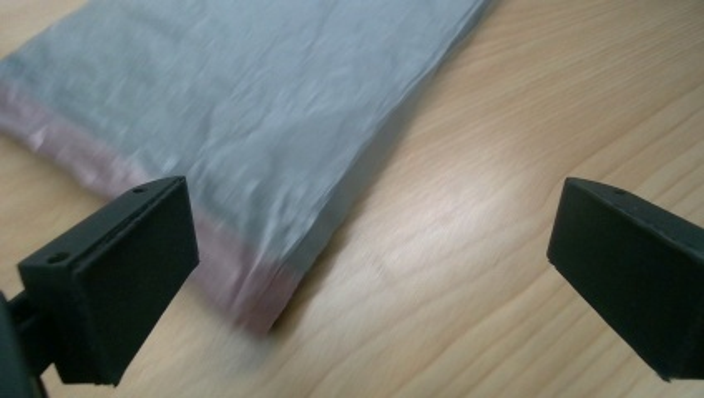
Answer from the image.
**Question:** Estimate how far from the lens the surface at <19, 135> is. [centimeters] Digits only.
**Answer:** 18.9

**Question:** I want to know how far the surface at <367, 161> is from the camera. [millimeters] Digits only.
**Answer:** 173

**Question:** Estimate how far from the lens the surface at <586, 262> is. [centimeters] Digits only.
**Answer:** 7.7

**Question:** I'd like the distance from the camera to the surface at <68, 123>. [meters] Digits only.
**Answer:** 0.191

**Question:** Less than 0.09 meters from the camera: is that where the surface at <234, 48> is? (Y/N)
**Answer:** N.

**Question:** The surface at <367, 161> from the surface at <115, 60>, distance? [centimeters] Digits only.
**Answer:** 16.6

